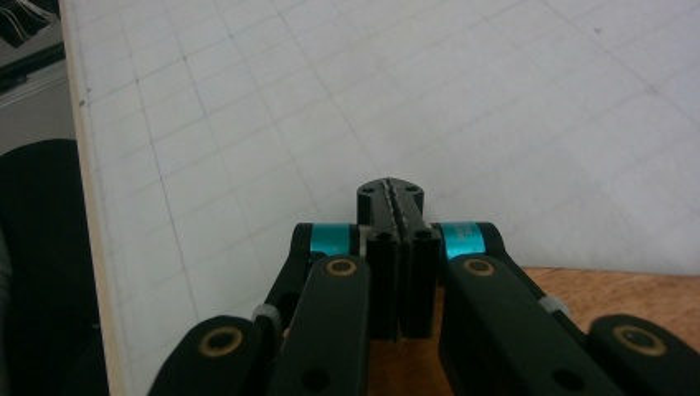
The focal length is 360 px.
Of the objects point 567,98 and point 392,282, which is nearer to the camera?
point 392,282

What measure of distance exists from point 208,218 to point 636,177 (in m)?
0.14

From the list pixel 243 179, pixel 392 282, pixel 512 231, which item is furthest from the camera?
pixel 243 179

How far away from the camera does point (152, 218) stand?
128 millimetres

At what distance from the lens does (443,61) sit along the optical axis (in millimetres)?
139

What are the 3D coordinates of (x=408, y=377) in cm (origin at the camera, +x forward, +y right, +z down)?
(8.4, 1.4, 4.2)

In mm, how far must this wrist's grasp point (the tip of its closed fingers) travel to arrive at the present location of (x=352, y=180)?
18

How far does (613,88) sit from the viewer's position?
4.82 inches

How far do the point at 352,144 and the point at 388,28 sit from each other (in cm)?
5.9

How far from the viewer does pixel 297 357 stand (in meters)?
0.05

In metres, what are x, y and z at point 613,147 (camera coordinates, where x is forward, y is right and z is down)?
(0.113, 0.084, -0.016)

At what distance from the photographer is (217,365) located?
0.158 ft

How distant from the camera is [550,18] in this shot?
14.0 cm

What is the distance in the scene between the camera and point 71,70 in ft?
0.57

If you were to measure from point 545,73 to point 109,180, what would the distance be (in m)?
0.17

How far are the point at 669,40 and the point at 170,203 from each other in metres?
0.19

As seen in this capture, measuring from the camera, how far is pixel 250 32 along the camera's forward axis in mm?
164

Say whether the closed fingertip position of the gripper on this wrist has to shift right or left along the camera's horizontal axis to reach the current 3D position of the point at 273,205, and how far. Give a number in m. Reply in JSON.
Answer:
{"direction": "left", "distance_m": 0.035}

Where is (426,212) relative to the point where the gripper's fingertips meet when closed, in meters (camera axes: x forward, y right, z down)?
(0.001, 0.015, -0.002)

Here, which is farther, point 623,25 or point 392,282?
point 623,25

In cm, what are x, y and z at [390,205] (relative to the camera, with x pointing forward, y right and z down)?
(8.6, 1.0, 0.2)

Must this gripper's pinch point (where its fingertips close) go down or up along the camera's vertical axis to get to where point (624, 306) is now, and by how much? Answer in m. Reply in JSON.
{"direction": "down", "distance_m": 0.021}

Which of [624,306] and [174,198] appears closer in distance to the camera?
[624,306]

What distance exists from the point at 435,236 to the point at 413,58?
0.10 metres

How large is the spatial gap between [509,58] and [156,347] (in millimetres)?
156

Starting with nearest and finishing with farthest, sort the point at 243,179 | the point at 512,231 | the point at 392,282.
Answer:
the point at 392,282, the point at 512,231, the point at 243,179

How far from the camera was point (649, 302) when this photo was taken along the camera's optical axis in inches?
3.52
